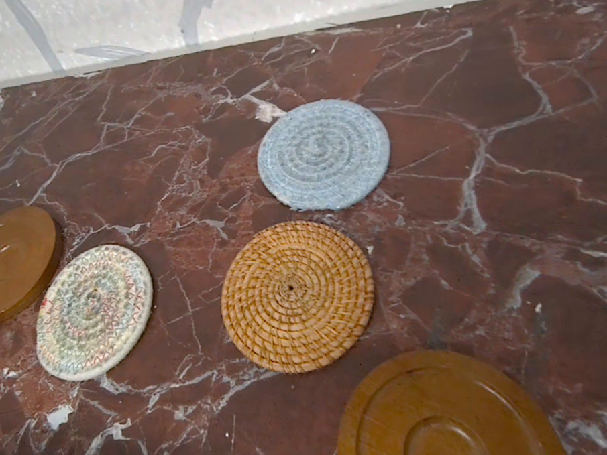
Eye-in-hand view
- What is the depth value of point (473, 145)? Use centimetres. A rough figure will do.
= 36
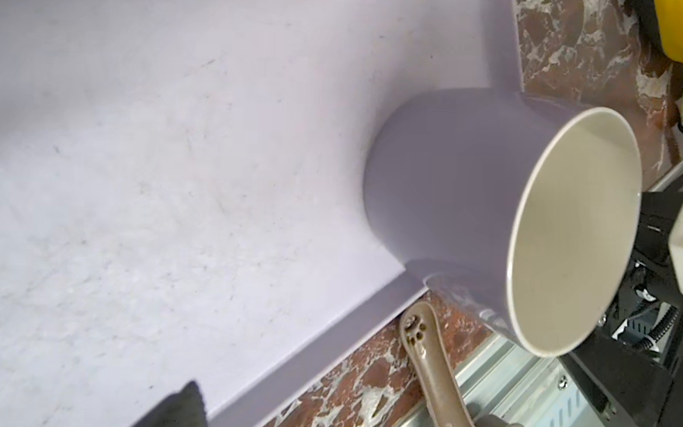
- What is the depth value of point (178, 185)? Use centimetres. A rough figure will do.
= 19
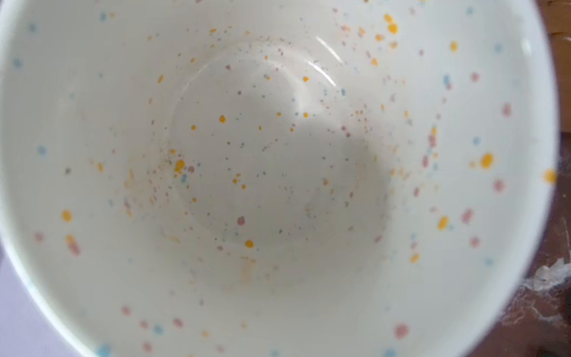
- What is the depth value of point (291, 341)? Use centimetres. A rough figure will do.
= 7
